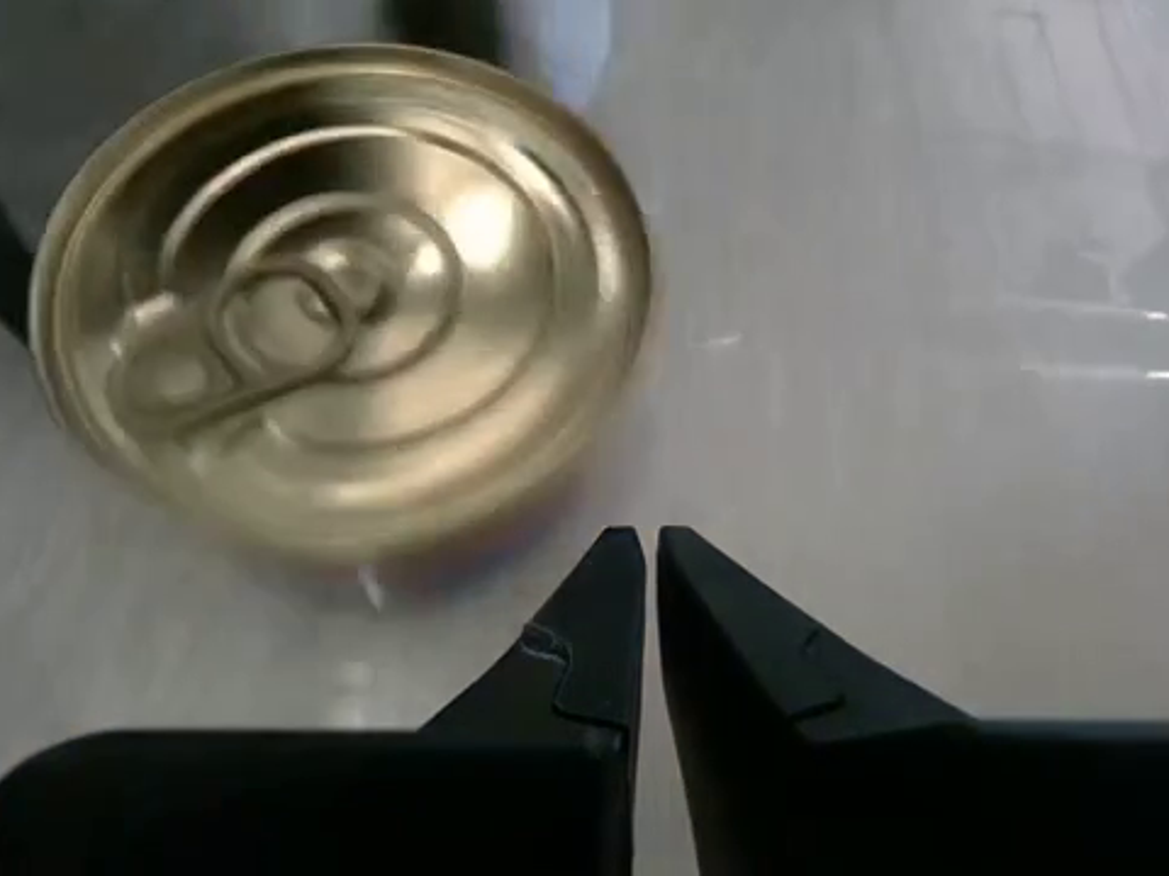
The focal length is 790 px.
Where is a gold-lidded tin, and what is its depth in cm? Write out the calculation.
Location: (339, 305)
Endpoints: (83, 168), (606, 413)
Apparent size = √((606 - 83)² + (413 - 168)²) = 578 px
Physical size ≈ 8.3 cm
Distance = focal length × physical size / apparent size = 790 × 8.3 / 578 = 11.3 cm
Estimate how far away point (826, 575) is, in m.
0.147
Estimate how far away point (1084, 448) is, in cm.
16.5
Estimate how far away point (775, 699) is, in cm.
6.1
